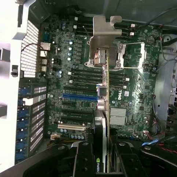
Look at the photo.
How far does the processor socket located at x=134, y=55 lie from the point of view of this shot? 0.380 meters.
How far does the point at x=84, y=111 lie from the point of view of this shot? 0.388 meters.
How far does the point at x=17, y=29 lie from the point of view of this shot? 0.247 meters.
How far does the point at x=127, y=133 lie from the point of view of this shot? 0.391 meters.
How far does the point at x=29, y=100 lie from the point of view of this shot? 0.284 meters.
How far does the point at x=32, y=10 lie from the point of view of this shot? 0.264 meters.
